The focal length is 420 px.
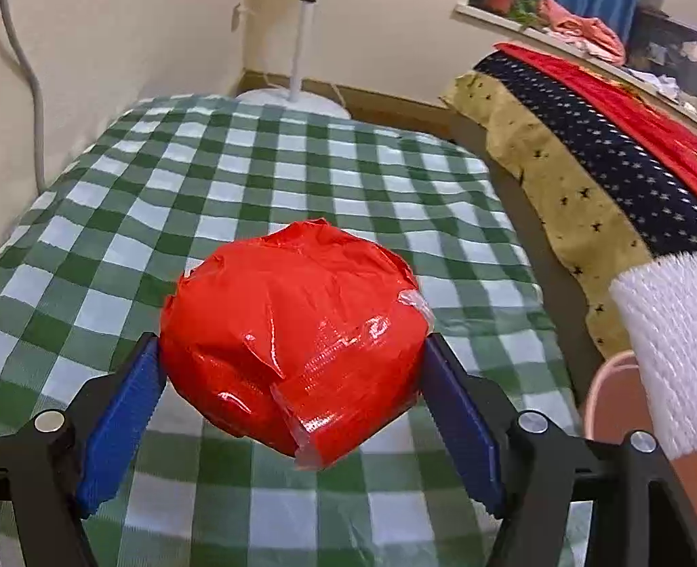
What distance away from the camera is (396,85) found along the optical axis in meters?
1.46

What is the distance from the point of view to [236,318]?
0.326 ft

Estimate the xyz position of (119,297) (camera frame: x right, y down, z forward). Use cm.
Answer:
(-14.9, 1.3, 24.5)

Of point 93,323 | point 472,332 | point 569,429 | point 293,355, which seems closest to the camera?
point 293,355

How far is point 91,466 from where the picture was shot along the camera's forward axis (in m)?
0.06

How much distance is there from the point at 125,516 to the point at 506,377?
0.25m

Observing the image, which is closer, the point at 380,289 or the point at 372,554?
the point at 380,289

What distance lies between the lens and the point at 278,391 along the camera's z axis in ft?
0.31

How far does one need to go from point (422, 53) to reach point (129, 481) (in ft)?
5.20

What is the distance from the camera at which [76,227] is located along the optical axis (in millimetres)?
265

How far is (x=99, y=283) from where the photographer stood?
0.24m

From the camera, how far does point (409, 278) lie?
129 mm

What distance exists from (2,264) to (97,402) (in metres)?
0.24

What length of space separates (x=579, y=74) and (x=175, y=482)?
1.04 m

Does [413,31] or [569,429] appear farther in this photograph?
[413,31]

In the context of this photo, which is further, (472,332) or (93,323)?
(472,332)

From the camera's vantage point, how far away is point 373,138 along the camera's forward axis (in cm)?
49.9

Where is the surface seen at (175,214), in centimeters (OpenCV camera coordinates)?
(-14.7, -5.7, 33.0)

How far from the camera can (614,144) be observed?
1.726 ft

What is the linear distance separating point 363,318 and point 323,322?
0.01m

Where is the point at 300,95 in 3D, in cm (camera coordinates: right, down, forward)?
(-15.4, -64.1, 132.4)

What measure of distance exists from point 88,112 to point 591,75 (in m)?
1.14

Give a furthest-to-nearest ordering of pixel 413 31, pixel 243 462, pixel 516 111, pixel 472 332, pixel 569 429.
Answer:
pixel 413 31 → pixel 516 111 → pixel 472 332 → pixel 569 429 → pixel 243 462
